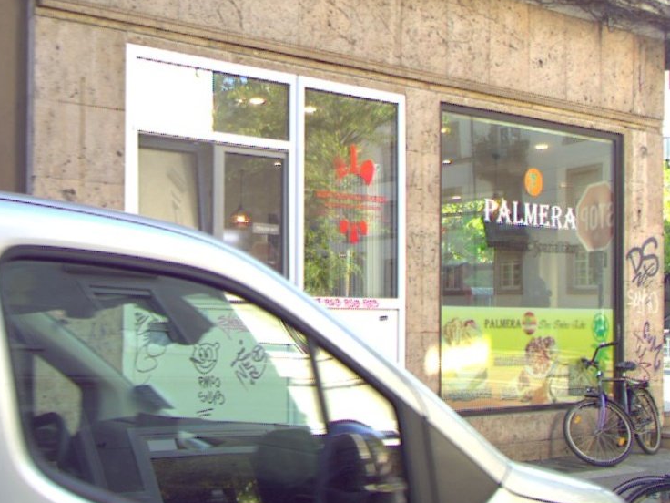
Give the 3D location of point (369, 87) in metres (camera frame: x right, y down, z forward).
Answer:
(0.26, -1.34, 8.06)

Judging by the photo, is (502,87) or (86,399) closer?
(86,399)

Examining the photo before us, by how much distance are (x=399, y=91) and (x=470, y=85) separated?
38.8 inches

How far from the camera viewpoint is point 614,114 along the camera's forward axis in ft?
34.5

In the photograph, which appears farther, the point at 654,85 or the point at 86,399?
the point at 654,85

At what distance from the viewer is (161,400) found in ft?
11.0

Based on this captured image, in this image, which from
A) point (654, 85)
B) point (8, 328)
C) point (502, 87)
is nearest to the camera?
point (8, 328)

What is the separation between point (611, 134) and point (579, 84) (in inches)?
28.3

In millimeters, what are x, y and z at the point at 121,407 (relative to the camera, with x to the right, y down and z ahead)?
(-796, 564, 3278)

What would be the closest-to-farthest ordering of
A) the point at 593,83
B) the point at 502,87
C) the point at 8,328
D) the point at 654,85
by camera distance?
the point at 8,328 < the point at 502,87 < the point at 593,83 < the point at 654,85

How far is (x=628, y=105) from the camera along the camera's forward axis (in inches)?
421

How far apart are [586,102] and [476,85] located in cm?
172

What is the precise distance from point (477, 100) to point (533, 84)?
2.73 ft

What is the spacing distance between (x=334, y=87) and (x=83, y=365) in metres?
5.06

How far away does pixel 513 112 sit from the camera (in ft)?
31.0

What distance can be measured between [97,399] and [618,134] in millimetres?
8505

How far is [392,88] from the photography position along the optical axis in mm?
8281

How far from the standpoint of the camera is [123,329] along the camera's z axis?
1623 mm

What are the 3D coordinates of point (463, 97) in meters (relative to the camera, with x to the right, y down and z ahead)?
(1.14, -1.37, 8.93)

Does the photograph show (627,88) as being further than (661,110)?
No

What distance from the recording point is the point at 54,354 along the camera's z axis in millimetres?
3091

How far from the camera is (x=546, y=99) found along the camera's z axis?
978 cm

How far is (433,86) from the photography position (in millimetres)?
8673
